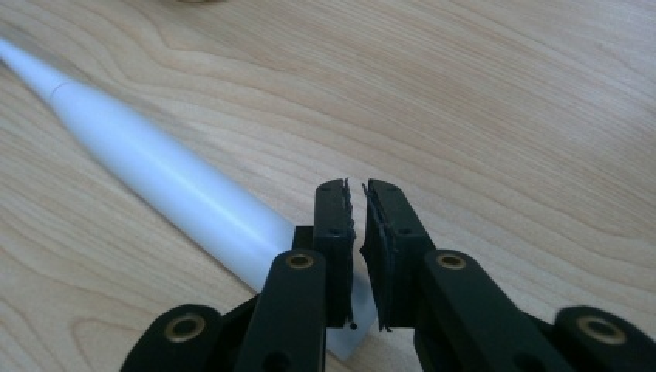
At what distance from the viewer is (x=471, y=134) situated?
0.491ft

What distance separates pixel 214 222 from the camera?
99mm

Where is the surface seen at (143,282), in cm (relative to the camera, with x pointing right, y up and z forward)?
(-6.8, -3.6, 12.3)

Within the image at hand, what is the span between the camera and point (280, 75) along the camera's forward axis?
16.0 centimetres

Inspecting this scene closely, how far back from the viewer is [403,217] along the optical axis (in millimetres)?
82

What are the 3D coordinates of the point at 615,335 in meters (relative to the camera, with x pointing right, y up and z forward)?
(0.046, -0.024, 0.054)

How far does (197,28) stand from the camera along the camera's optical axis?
17.0 cm

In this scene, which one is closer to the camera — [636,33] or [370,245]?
[370,245]

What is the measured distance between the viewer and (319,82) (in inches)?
6.25

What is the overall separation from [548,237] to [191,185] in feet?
0.446

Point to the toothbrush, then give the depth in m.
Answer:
(166,186), 0.113 m

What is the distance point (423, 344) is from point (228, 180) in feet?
0.249

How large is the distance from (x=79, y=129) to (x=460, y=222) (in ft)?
0.523

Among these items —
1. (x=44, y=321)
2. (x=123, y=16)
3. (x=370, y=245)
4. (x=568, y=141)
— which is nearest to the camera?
(x=370, y=245)

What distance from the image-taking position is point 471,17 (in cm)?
17.7

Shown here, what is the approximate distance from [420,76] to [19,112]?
0.603 ft

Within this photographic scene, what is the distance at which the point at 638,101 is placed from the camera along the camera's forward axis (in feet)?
0.519

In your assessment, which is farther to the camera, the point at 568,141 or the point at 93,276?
the point at 568,141
